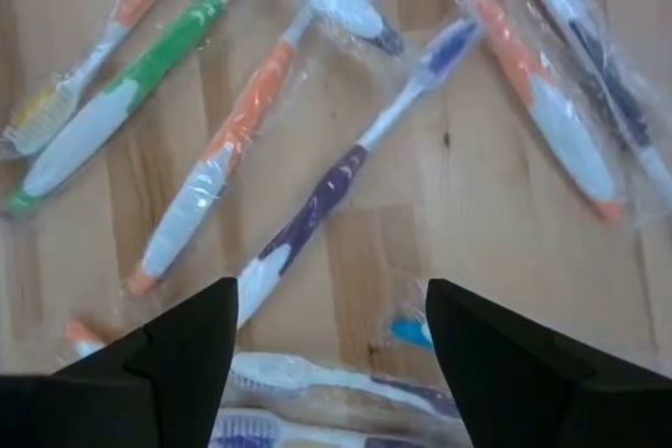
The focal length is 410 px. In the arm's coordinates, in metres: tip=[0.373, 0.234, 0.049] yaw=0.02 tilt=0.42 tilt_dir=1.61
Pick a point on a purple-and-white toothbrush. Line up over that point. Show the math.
Purple-and-white toothbrush: at (319, 212)
Spot straight below the gripper: (322, 278)
Offset right in the image ~ -0.001 m
Offset up in the image ~ 0.027 m
Image right, in the arm's axes = (cos(yaw), sin(yaw)) = (cos(0.02), sin(0.02)) = (1.000, 0.020)
Image up, in the arm's axes = (-sin(yaw), cos(yaw)) = (-0.020, 1.000)
Move = offset right * image right + offset up * image up = -0.001 * (1.000, 0.020) + 0.027 * (-0.020, 1.000) = (-0.002, 0.027) m
New position = tip + move = (0.373, 0.234) + (-0.002, 0.027) = (0.371, 0.261) m
Length of the move = sqrt((-0.002)**2 + 0.027**2) = 0.027 m
Lined up already (within 0.02 m)? 0.027 >= 0.02, so no
